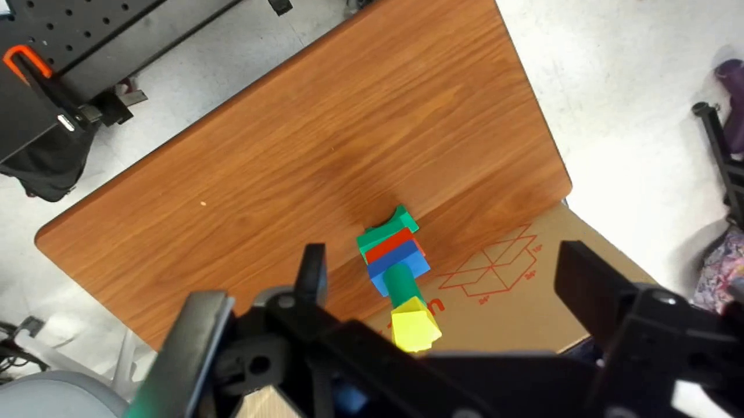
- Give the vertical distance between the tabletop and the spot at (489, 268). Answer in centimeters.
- about 2.3cm
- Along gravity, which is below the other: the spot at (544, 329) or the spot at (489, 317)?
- the spot at (489, 317)
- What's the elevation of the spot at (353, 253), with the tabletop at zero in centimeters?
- about 0.0cm
